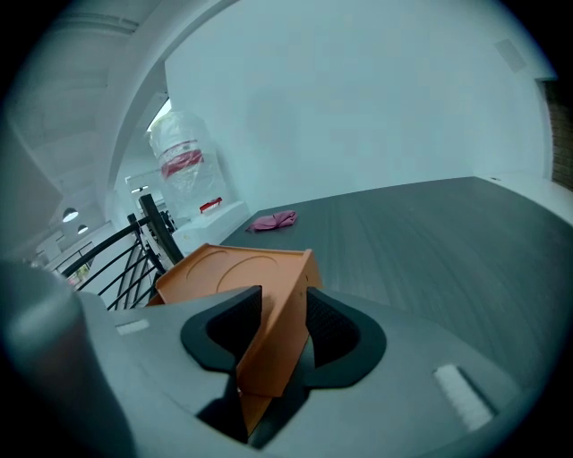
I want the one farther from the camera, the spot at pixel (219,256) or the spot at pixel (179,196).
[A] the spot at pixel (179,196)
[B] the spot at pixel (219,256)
A
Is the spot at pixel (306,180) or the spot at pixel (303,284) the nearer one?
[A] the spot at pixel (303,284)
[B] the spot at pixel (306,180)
A
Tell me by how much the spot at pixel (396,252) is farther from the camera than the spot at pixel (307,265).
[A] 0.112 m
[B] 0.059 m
B
